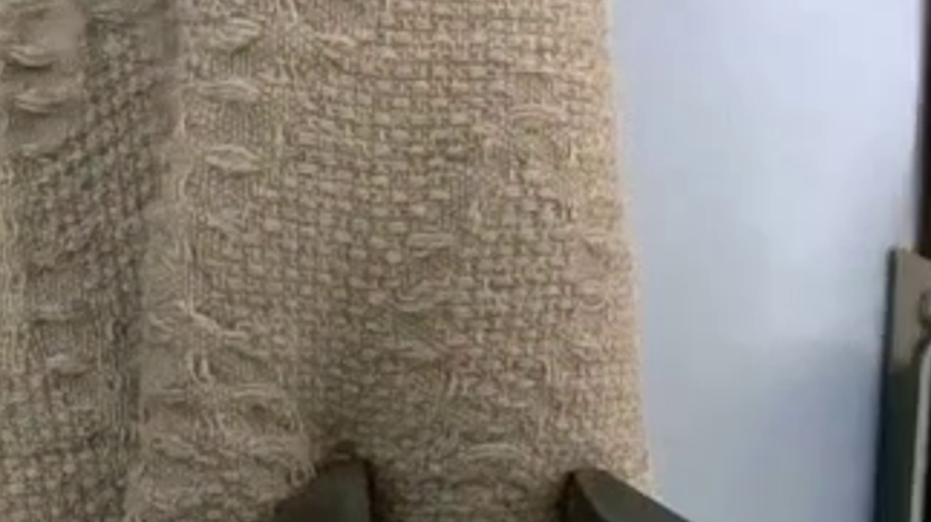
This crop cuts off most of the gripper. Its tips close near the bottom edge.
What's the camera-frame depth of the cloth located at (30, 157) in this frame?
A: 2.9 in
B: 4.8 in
B
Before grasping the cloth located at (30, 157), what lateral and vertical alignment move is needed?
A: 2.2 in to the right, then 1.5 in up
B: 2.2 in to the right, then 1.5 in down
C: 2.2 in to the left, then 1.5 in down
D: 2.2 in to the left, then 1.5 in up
D
